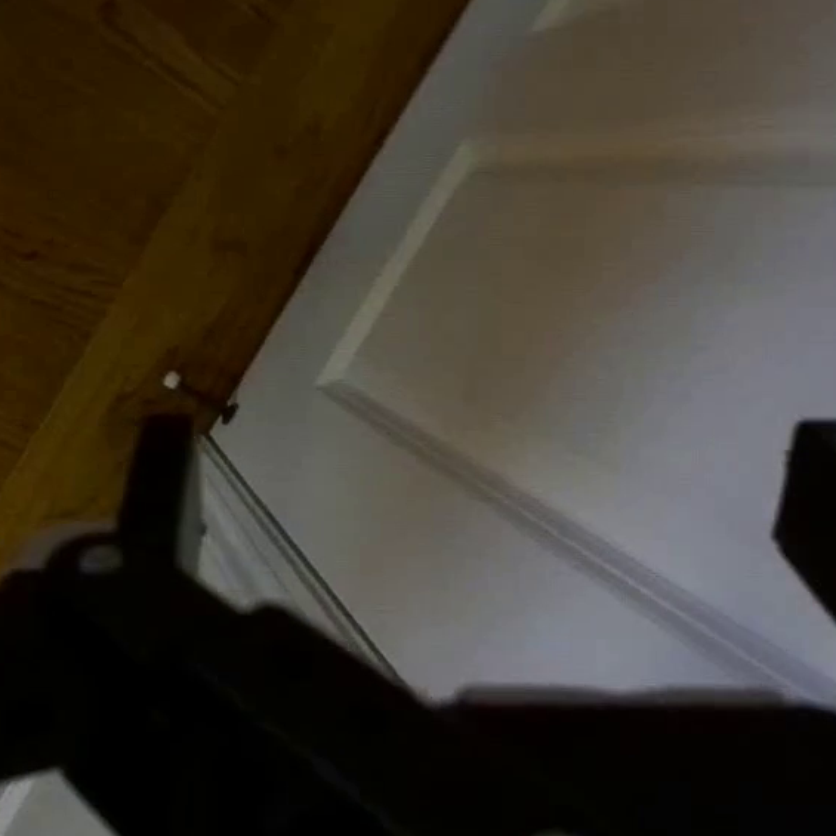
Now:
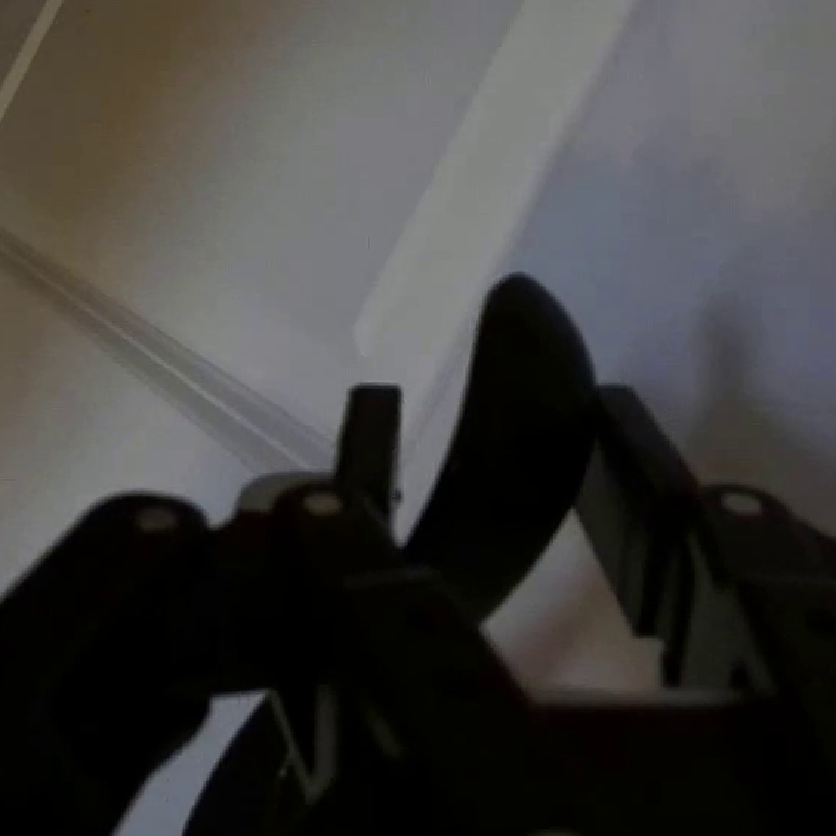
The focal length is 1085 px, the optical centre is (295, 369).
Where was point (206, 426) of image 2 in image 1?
[650, 615]
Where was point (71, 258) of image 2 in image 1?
[479, 450]
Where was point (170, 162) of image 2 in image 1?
[580, 384]
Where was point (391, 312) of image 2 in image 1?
hidden
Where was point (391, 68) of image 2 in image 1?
[810, 347]
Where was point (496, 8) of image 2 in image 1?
out of view
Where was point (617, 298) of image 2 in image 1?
out of view
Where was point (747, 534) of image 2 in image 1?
on the gripper
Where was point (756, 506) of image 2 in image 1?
on the gripper
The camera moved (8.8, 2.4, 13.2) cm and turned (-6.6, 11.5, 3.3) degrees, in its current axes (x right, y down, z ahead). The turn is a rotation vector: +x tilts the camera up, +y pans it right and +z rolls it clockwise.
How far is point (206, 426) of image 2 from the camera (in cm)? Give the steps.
Same point in image 1: (650, 615)
Lens distortion: small
Without the rotation = (650, 615) rotated by (6.6, -11.5, -3.3) degrees = (426, 465)
Shift in x = 426 - 206 = 220 px
Pixels from centre = 426 - 295 = 131 px
Depth = (focal length * move right - pixels from centre * move ahead) / shift = (1085 * 8.8 - 131 * 13.2) / 220 = (9548 - 1729.2) / 220 = 7818.8 / 220 = 35.5 cm
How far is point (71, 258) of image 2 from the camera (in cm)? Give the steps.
Same point in image 1: (479, 450)
Lens distortion: small
Without the rotation = (479, 450) rotated by (6.6, -11.5, -3.3) degrees = (260, 320)
Shift in x = 260 - 71 = 189 px
Pixels from centre = 260 - 295 = -35 px
Depth = (focal length * move right - pixels from centre * move ahead) / shift = (1085 * 8.8 - (-35) * 13.2) / 189 = (9548 - (-462)) / 189 = 10010 / 189 = 53.0 cm
